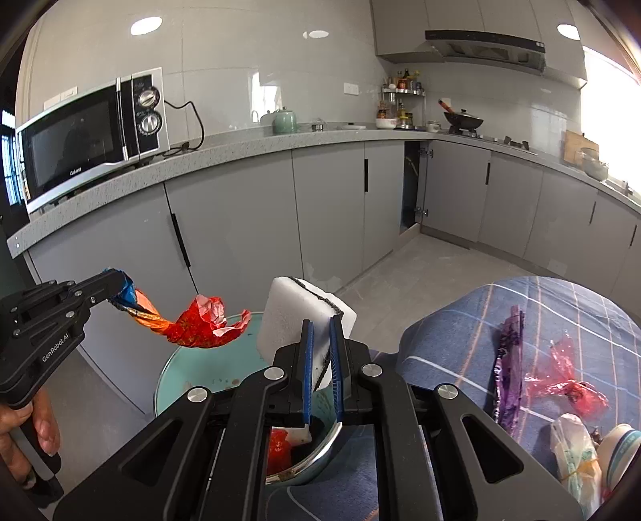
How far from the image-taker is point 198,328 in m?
0.177

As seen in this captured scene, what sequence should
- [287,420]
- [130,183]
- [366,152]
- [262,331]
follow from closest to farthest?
[287,420]
[262,331]
[130,183]
[366,152]

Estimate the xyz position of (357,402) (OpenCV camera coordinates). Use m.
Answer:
(0.013, 0.044, 0.068)

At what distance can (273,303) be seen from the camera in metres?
0.153

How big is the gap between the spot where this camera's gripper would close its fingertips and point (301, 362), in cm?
4.1

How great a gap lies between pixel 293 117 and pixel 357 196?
58.5 cm

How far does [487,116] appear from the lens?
141.2 cm

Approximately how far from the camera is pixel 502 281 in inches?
12.18

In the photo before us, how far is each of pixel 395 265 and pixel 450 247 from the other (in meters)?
0.534

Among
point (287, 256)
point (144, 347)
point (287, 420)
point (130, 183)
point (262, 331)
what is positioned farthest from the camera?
point (287, 256)

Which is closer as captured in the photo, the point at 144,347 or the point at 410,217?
the point at 144,347

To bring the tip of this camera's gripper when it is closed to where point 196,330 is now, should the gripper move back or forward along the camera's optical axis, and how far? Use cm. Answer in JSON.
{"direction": "forward", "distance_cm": 4.8}

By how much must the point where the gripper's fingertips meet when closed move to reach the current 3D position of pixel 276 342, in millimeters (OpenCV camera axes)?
(-27, 14, 21)

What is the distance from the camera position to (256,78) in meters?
1.023

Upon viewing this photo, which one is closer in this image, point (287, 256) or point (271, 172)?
point (271, 172)

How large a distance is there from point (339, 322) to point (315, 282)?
3.012 ft

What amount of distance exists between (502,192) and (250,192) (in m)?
1.533

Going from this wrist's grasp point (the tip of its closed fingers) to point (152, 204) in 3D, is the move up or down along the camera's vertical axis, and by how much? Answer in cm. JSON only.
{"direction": "up", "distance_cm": 17.1}

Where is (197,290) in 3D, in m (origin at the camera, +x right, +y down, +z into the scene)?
(-0.338, 0.078, 0.639)

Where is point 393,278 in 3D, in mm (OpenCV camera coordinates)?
(435, 88, 1360)

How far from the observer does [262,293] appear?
0.834m

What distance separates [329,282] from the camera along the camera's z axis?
111.5cm

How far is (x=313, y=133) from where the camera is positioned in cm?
71.2

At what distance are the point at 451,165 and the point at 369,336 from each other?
4.157ft

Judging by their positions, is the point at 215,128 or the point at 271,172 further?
the point at 215,128

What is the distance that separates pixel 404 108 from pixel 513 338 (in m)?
2.357

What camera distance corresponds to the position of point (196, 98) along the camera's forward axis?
0.866 metres
